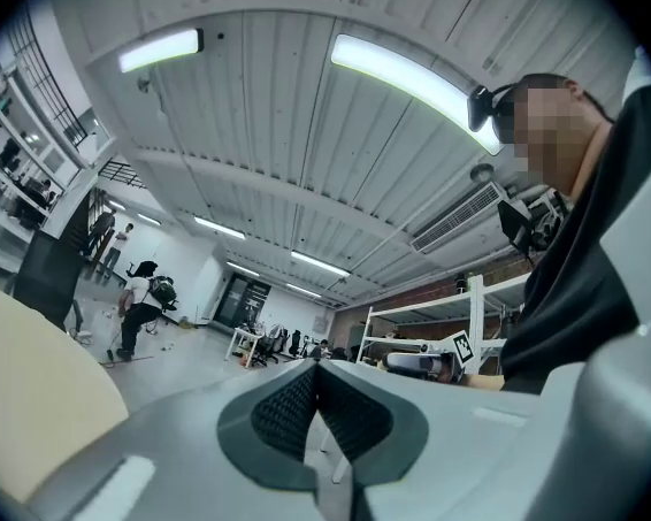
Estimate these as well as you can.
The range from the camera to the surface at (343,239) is 309.4 cm.
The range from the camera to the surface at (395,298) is 364.1 cm.
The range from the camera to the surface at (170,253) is 404.5 cm.
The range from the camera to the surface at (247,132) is 165.3 cm.
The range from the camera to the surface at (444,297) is 233.7 cm.
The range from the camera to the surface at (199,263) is 422.7 cm.
